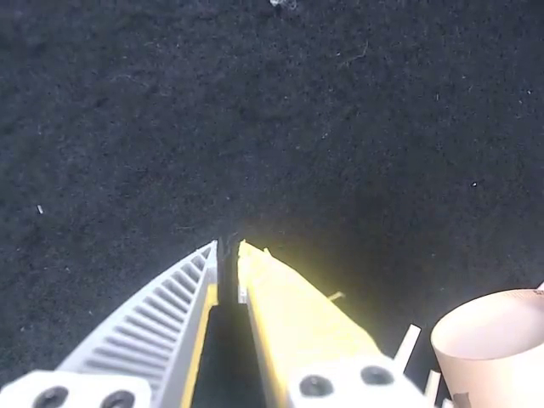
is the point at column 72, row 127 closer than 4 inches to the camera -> no
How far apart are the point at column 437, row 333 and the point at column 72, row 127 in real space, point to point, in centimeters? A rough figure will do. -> 17 centimeters
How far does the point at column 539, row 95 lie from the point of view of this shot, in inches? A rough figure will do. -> 8 inches
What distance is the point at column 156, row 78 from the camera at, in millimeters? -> 146 millimeters
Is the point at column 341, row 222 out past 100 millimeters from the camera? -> yes
